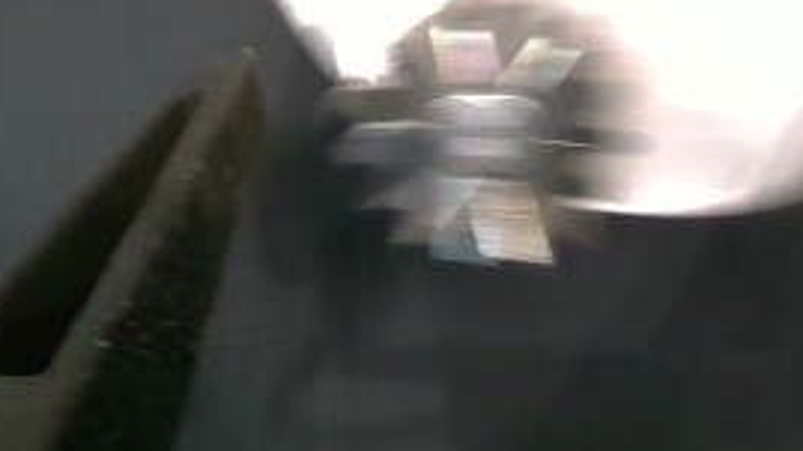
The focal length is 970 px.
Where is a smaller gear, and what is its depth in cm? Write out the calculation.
Location: (473, 138)
Edges: (350, 126), (598, 126)
Size in pixels = 598 − 350 = 248 px
Actual size ≈ 4.2 cm
Distance from the camera = focal length × actual size ÷ size in pixels = 970 × 4.2 ÷ 248 = 16.4 cm
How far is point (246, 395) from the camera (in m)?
0.19
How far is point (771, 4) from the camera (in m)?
0.17
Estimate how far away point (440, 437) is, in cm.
19.3
